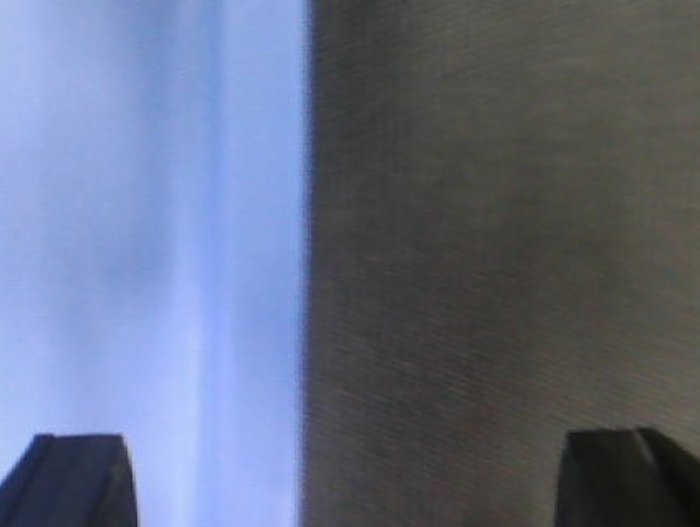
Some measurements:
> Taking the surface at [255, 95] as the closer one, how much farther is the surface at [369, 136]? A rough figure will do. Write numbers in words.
Four centimetres
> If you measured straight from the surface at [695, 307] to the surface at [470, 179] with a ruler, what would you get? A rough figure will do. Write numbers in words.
Six centimetres
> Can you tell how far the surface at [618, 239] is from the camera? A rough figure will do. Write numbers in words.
Eighteen centimetres
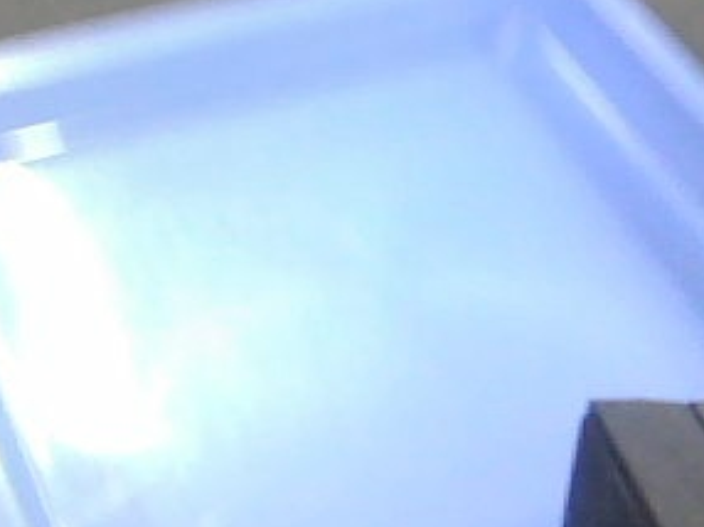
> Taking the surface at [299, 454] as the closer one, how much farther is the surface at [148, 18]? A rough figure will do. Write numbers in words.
Seven centimetres
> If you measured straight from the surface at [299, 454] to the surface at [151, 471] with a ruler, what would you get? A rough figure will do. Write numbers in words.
Five centimetres
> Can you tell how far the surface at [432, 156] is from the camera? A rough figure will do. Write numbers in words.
Fifty-one centimetres
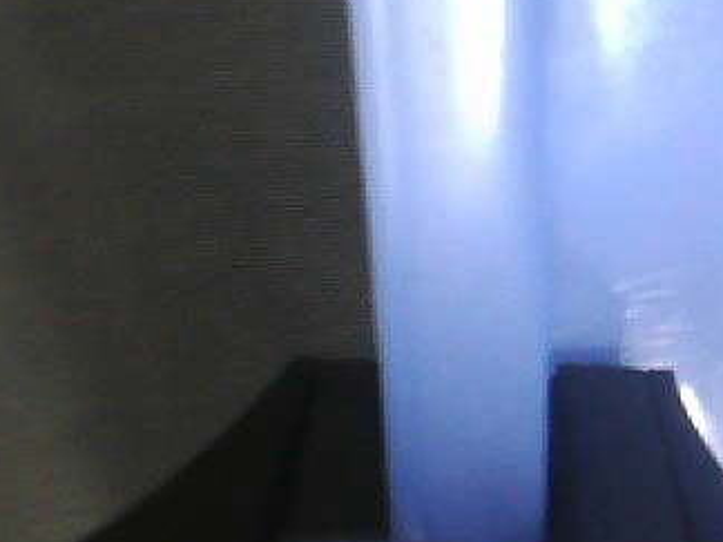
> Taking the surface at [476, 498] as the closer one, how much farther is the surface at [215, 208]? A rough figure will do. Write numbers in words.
Nineteen centimetres
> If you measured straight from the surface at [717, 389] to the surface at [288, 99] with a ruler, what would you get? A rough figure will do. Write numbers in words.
Seventeen centimetres
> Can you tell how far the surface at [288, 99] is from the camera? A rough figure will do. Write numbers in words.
Twenty-eight centimetres
